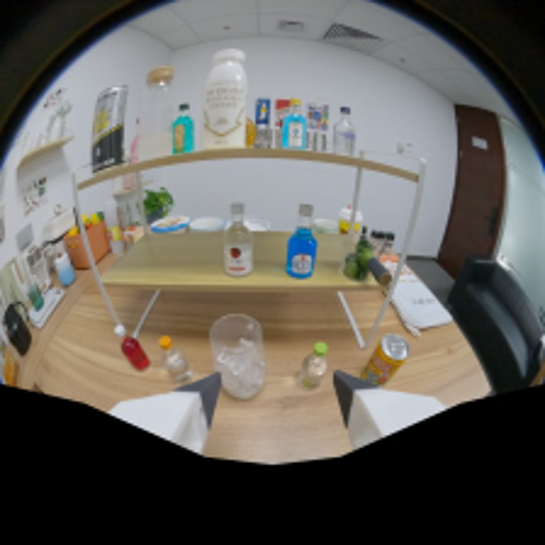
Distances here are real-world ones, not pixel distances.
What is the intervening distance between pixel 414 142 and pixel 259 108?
1.729 m

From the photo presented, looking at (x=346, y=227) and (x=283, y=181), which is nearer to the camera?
(x=346, y=227)

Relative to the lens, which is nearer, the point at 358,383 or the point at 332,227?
the point at 358,383

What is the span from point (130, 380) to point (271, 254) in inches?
13.74

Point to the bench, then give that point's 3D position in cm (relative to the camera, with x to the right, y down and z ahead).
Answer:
(98, 341), at (-39.2, 15.3, 33.5)

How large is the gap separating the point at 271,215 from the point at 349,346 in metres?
1.846

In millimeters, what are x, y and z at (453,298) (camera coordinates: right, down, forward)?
(1661, 220, 1395)

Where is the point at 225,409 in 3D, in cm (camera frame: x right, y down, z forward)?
(-7.3, 20.8, 27.1)

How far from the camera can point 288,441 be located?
23.0cm

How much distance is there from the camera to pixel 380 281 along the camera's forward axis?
232 mm

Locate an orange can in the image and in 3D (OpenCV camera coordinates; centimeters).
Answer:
[385, 361], at (16.4, 12.7, 25.8)

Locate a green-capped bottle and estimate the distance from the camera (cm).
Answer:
(315, 363), 27.5 cm

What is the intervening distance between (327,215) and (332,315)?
1.824 m

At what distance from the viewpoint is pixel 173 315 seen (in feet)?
1.449

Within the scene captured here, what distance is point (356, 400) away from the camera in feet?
0.280

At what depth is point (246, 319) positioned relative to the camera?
0.260m

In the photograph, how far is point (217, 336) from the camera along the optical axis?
10.13 inches

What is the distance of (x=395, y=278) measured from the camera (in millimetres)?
279

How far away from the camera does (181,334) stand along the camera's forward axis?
39.6cm

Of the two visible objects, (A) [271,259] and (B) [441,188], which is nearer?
(A) [271,259]

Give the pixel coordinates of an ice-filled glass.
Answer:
(239, 354)
